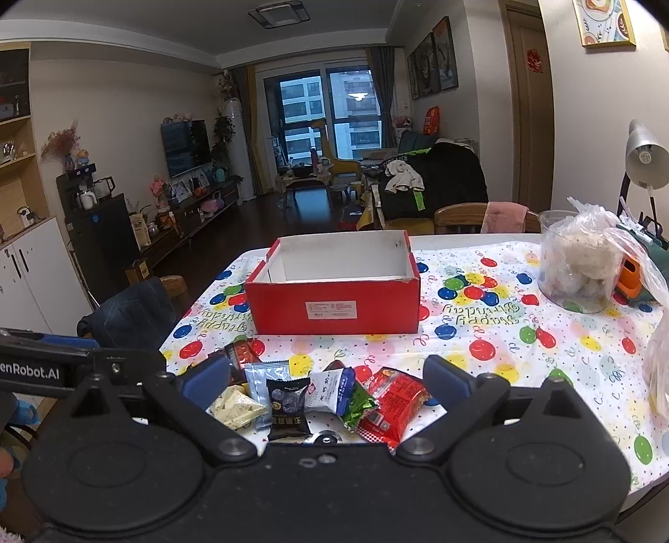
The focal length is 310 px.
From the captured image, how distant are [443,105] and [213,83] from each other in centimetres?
366.6

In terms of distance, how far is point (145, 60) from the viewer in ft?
7.806

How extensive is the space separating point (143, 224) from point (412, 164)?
2338 mm

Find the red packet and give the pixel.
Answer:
(391, 401)

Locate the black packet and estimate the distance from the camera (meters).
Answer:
(289, 403), 0.350 meters

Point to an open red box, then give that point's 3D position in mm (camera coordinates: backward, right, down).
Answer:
[335, 307], at (-494, 11, 36)

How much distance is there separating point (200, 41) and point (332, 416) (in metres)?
4.600

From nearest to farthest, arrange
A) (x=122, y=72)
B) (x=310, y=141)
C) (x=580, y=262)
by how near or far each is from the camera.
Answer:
(x=580, y=262), (x=122, y=72), (x=310, y=141)

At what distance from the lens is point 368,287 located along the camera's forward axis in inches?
18.32

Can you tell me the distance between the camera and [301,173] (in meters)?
3.574

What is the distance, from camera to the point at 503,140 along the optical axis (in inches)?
75.07

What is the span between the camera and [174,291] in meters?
0.800

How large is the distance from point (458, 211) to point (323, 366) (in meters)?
0.819

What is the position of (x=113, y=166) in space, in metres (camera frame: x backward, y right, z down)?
(-2.290, -2.042, -1.132)

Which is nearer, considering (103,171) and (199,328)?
(199,328)

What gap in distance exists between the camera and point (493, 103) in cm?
177.6

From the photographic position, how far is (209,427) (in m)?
0.062

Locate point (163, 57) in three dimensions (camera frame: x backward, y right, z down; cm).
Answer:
(-253.1, -193.4, -267.8)

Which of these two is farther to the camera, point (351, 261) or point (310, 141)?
point (310, 141)

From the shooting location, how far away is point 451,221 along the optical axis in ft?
3.379
